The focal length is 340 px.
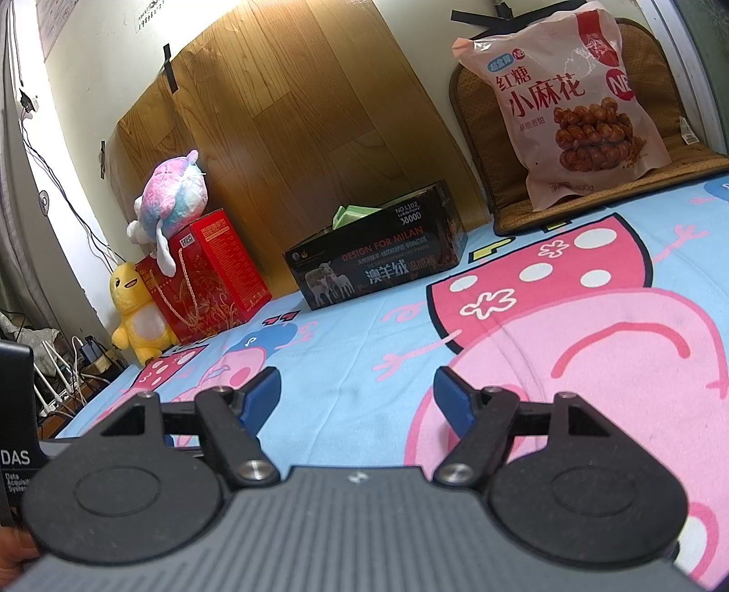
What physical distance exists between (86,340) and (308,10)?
3.105ft

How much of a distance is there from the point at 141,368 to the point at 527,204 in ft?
2.548

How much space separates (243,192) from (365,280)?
1.092ft

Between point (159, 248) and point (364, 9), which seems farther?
point (159, 248)

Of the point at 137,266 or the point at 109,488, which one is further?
the point at 137,266

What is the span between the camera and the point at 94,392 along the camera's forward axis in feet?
2.263

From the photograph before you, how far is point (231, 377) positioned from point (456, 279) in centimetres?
26.1

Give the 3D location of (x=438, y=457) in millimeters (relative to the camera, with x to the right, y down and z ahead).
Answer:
(39, 77, 142)

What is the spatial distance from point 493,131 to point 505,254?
21.7cm

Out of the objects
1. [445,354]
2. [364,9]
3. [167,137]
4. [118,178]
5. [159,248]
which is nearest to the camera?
[445,354]

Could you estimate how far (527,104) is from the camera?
31.1 centimetres

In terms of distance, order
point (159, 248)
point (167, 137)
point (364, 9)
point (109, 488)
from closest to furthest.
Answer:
point (109, 488) → point (364, 9) → point (159, 248) → point (167, 137)

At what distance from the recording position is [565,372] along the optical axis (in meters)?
0.144

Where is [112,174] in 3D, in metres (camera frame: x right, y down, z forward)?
(-0.629, -0.306, 0.676)

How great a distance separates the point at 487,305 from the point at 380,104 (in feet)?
1.104

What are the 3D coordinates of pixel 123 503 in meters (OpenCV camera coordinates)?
(-0.040, 0.037, 0.040)

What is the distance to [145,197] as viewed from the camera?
0.499 m

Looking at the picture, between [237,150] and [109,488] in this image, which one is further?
[237,150]

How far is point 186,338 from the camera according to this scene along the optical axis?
2.098ft

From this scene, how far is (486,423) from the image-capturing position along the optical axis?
0.073 m

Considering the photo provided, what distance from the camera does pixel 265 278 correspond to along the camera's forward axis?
652 millimetres

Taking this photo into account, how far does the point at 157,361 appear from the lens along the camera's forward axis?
614 millimetres

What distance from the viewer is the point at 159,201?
1.603ft
